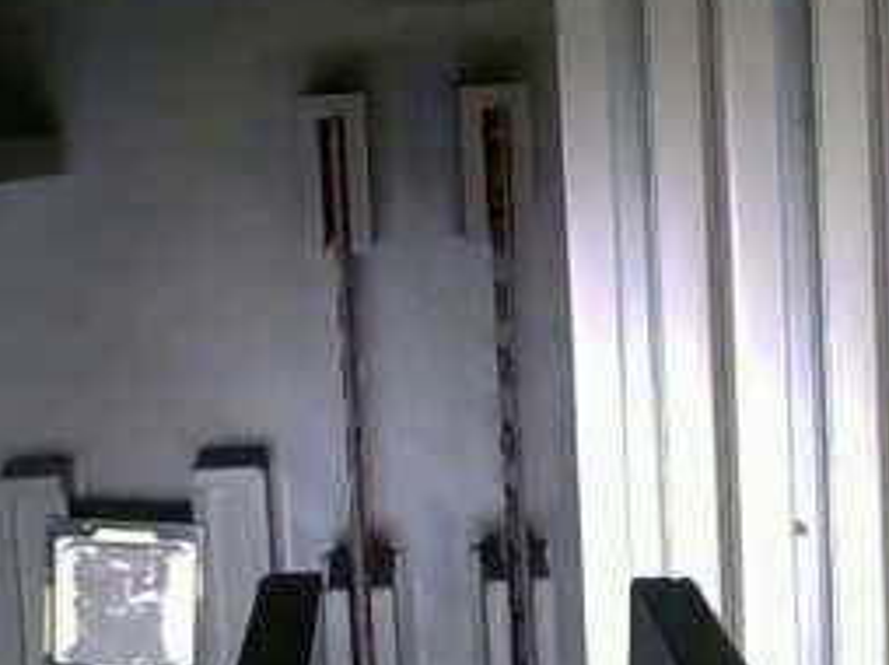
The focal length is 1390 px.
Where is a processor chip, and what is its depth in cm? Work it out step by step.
Position in the image: (120, 579)
Endpoints: (50, 598), (197, 598)
Apparent size = 197 - 50 = 147 px
Real size ≈ 3.4 cm
Distance from the camera = focal length * real size / apparent size = 1390 * 3.4 / 147 = 32.1 cm
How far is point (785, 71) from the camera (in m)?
0.325
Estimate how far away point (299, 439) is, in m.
0.328
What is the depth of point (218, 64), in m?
0.322
